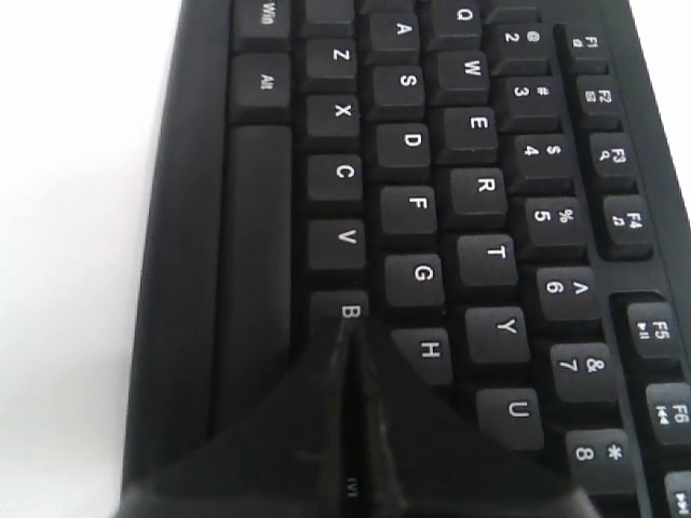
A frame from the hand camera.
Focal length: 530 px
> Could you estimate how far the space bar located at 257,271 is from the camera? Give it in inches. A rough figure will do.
5 in.
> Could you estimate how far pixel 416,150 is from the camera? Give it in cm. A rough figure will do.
14 cm.
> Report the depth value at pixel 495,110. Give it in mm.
152 mm.
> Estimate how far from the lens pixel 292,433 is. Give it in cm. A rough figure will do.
7 cm.
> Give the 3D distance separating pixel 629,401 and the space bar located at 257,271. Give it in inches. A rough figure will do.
4 in.
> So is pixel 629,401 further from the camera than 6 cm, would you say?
Yes.
